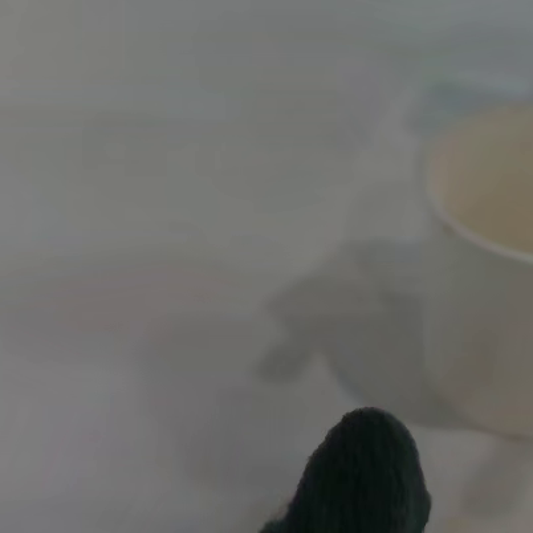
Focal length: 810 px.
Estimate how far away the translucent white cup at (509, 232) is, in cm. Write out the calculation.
True span ~ 9.8 cm
Edge pixels: (509, 109), (509, 434)
Span in pixels = 434 - 109 = 325 px
Depth = focal length * true span / span in pixels = 810 * 9.8 / 325 = 24.4 cm
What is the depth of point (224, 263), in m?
0.319
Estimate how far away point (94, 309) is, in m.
0.306
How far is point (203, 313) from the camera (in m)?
0.299
